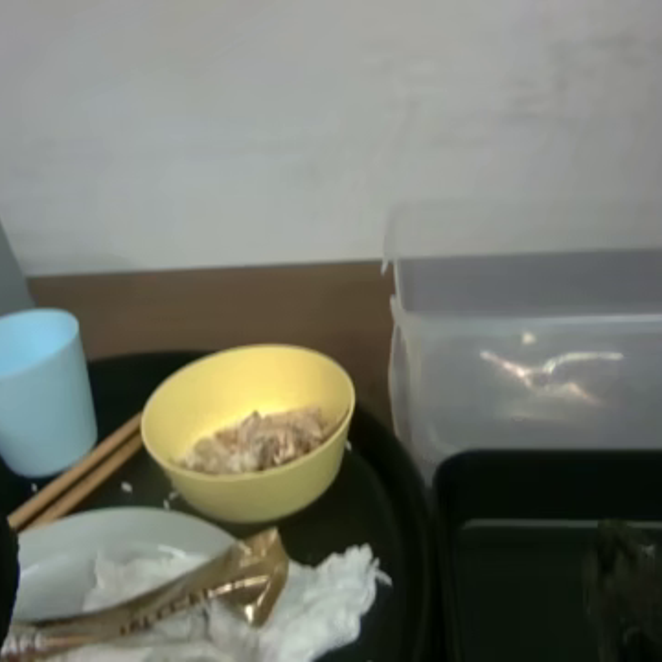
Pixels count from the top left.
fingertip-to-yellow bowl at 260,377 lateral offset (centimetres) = 2.6 left
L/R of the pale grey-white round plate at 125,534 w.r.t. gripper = left
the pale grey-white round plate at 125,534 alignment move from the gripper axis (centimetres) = 8.9 left and 15.0 down
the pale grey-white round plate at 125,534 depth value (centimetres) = 30.3
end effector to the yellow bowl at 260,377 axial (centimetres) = 26.5
